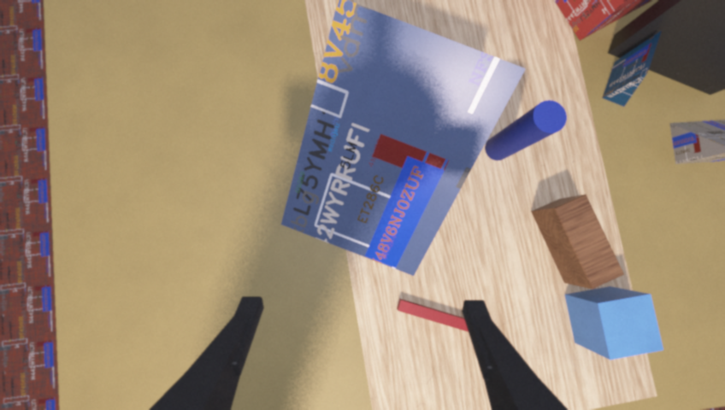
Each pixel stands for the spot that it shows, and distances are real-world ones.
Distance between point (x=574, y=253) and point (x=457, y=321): 0.11 metres
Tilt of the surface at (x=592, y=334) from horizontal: 90 degrees
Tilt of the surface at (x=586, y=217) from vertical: 90 degrees
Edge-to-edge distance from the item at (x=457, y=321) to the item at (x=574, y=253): 0.08 metres
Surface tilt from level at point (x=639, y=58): 90 degrees
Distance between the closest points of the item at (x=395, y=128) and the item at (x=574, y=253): 0.08 metres
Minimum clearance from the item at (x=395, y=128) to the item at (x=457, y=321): 0.02 metres
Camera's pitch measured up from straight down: 5 degrees
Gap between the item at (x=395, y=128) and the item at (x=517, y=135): 0.02 metres
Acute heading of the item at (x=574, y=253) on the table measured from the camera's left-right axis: 67 degrees
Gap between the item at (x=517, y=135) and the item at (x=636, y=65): 0.11 metres
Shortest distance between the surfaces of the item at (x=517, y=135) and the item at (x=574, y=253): 0.06 metres
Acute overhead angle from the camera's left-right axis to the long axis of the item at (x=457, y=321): 17 degrees
